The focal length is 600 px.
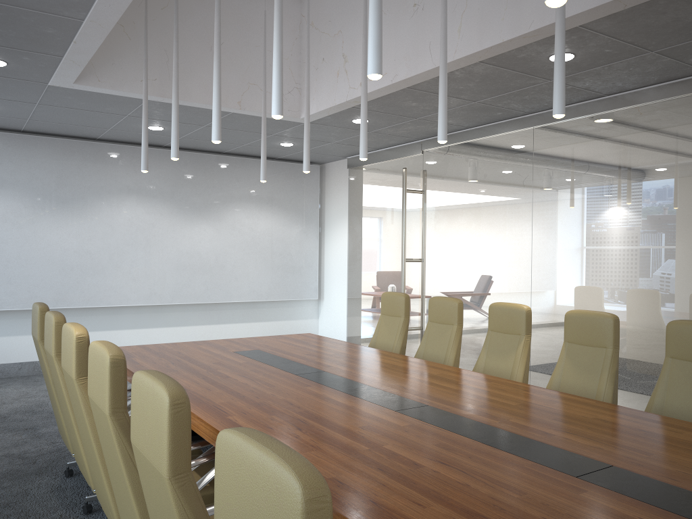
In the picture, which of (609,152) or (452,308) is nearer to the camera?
(452,308)

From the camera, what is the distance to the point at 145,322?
9.59 meters

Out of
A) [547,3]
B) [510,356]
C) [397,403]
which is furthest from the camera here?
[510,356]

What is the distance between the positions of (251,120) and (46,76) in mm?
2488

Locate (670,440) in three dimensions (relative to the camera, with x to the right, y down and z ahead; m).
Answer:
(1.63, 0.91, 3.01)

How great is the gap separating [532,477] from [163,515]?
4.81 feet

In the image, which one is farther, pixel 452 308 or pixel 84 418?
pixel 452 308

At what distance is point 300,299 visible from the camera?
10.9 m

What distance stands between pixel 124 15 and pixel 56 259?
3.97m

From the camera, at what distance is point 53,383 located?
4442 mm

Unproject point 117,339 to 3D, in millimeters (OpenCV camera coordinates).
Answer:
(-3563, 1251, 9361)

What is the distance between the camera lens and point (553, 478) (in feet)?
8.09

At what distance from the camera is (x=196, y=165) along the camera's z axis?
979cm

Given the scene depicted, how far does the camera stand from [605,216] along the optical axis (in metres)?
6.34

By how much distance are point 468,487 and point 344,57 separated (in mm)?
5300

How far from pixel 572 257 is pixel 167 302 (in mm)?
6135

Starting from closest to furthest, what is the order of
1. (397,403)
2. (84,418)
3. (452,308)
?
(84,418)
(397,403)
(452,308)

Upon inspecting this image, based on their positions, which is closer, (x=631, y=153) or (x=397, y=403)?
(x=397, y=403)

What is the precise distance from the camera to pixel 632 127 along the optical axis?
240 inches

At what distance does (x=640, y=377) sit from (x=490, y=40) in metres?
3.64

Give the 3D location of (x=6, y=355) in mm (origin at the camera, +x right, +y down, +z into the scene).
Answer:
(-4833, 1370, 8529)

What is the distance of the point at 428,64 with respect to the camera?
5.44m

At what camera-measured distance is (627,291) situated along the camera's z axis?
20.1 ft
